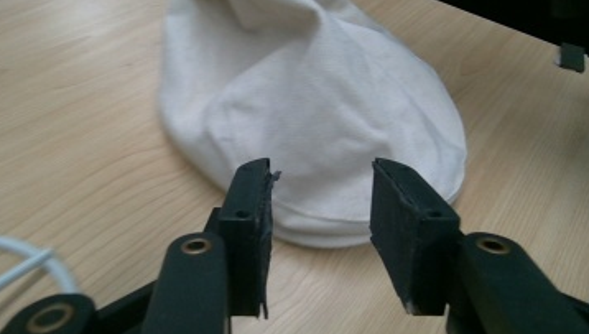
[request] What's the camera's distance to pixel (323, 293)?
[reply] ~18.4 centimeters
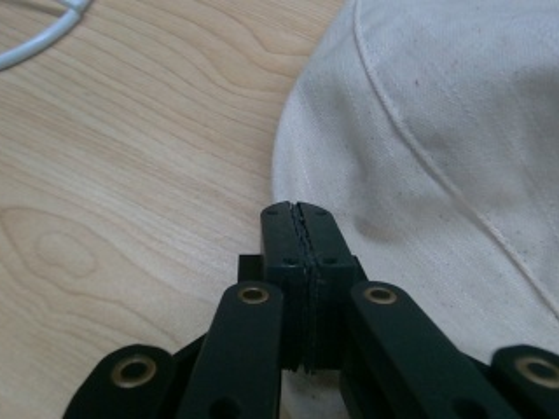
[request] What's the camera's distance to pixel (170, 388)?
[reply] ~5.4 centimeters
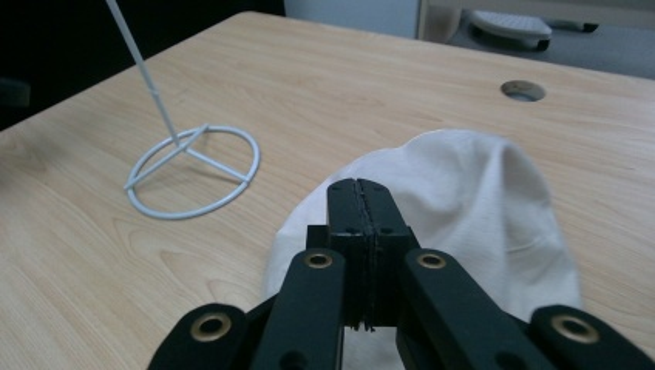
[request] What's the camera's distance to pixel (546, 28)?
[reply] ~152.0 centimeters
